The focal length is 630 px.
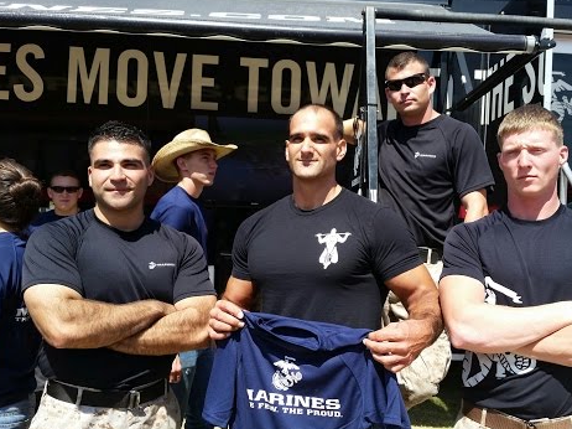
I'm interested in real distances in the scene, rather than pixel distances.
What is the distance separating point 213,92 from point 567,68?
3.05m

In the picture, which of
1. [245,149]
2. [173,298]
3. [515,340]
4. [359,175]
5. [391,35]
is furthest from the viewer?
[245,149]

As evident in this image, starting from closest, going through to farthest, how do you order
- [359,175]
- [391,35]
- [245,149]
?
[359,175] → [391,35] → [245,149]

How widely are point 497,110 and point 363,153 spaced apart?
251 cm

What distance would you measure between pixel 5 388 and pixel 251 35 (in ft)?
7.05

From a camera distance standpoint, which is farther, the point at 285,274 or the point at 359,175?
the point at 359,175

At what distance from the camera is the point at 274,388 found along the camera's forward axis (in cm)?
220

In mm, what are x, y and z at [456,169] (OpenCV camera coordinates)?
(859, -228, 3150)

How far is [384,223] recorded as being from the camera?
227 centimetres

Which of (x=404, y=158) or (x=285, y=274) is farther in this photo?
(x=404, y=158)

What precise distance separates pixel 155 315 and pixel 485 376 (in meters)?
1.17

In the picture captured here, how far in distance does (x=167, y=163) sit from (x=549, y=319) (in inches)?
99.9

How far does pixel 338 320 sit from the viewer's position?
2.21 metres

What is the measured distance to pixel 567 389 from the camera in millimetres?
2076

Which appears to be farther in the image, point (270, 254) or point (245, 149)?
point (245, 149)

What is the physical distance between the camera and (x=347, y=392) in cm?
214

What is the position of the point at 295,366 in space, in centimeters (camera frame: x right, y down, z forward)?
(3, 52, 218)

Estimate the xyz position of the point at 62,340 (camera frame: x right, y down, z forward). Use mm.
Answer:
(-734, 414, 2141)

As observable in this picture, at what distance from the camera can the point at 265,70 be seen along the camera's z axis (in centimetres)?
573

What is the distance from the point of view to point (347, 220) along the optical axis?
2.29m

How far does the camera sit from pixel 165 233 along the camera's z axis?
2.48 meters

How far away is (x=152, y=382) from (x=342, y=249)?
848mm

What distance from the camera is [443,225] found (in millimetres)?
3173
